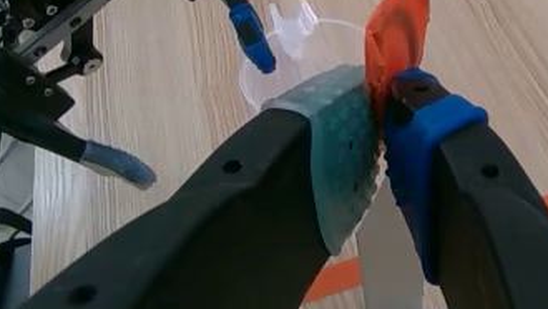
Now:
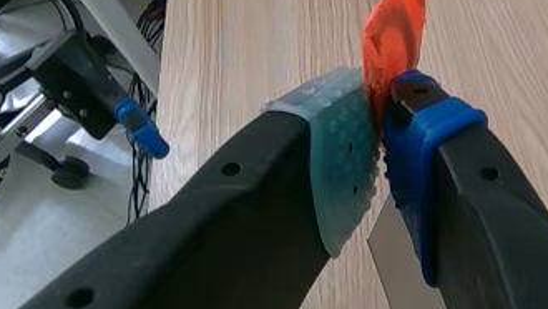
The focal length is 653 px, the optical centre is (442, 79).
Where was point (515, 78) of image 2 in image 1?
out of view
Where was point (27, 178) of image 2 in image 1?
out of view
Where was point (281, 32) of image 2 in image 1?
out of view
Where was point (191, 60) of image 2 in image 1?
out of view
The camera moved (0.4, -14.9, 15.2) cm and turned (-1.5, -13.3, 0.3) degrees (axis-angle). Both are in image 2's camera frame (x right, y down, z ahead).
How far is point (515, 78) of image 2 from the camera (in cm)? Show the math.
In image 1: out of view, so can't triangulate
Depth ≈ 49.6 cm
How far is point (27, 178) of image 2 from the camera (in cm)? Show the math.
In image 1: out of view, so can't triangulate
Depth ≈ 144.2 cm
